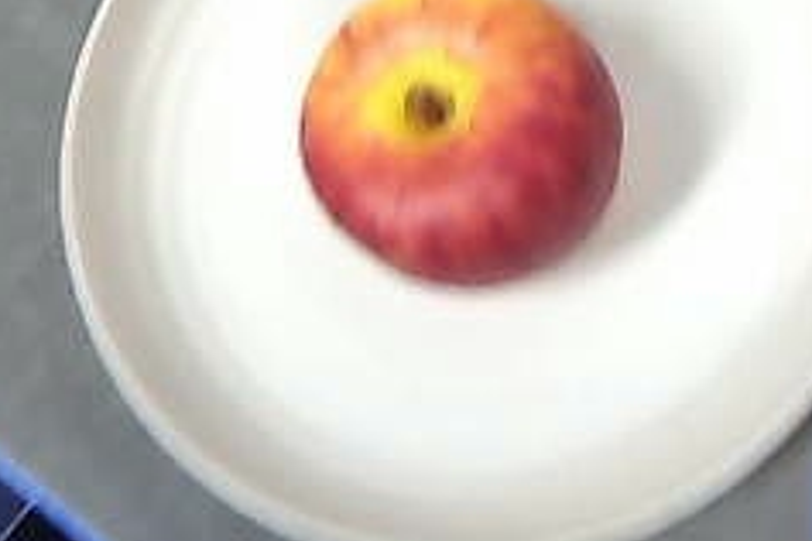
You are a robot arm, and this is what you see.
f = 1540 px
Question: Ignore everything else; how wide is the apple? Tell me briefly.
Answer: Approximately 69 mm.

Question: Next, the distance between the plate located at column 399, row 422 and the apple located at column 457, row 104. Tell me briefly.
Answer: roughly 85 mm

